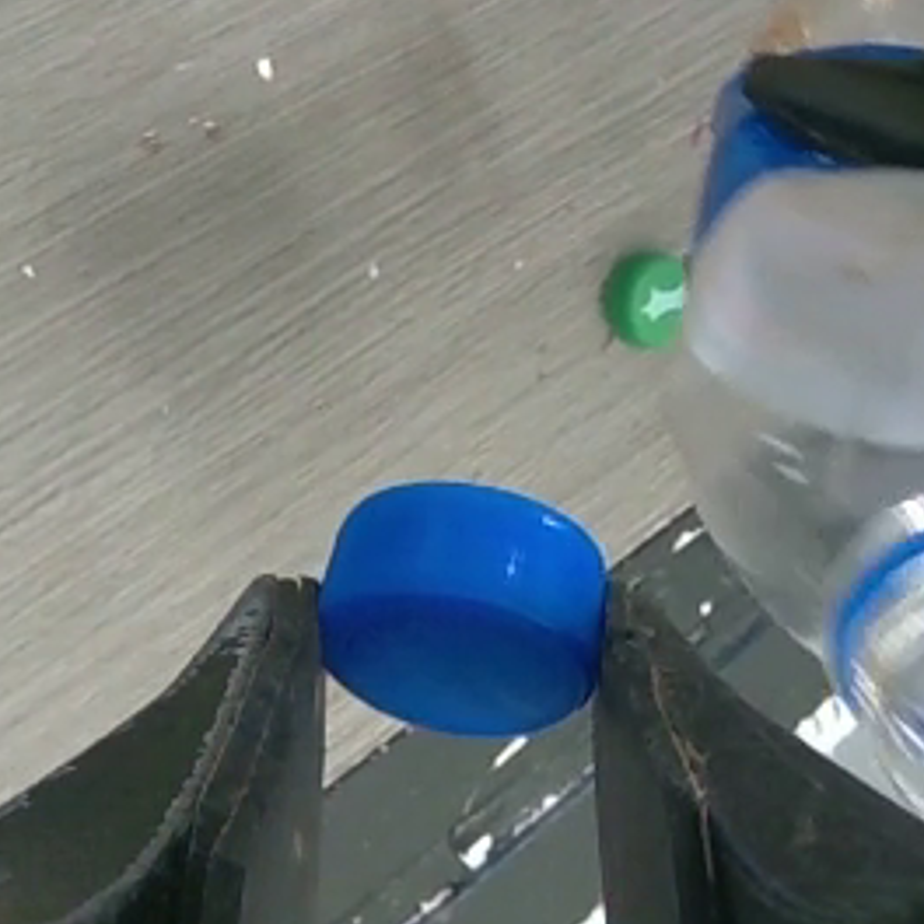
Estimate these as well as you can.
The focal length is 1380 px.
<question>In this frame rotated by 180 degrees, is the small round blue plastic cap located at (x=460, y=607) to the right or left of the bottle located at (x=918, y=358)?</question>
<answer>right</answer>
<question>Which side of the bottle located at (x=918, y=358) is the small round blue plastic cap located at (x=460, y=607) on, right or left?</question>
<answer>left</answer>
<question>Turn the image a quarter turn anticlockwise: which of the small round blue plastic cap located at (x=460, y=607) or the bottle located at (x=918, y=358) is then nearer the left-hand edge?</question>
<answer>the bottle</answer>
